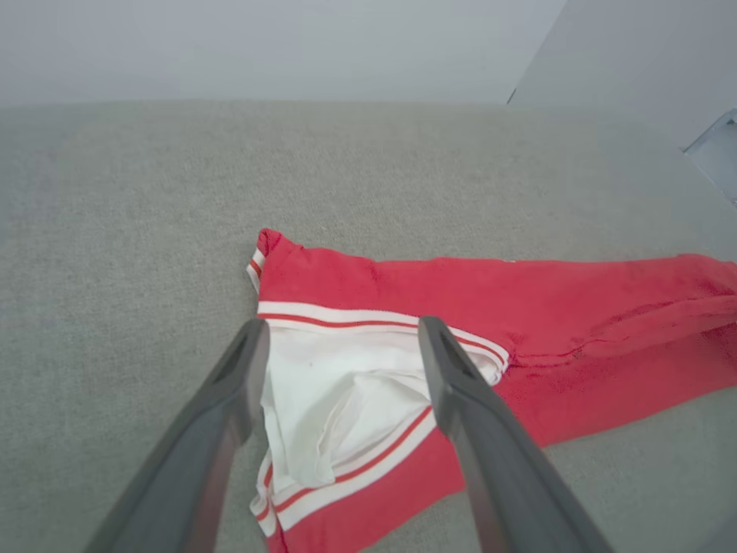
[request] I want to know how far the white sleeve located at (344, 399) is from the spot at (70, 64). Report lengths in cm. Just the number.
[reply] 52.9
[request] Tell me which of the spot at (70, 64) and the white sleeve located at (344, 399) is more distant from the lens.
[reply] spot at (70, 64)
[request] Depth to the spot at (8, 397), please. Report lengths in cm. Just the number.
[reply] 18.6
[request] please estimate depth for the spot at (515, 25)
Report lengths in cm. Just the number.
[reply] 61.4
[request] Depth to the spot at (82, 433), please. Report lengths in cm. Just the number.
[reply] 18.9
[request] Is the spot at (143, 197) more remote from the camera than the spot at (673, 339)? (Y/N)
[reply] N
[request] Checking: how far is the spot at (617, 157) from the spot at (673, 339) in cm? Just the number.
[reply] 29.7
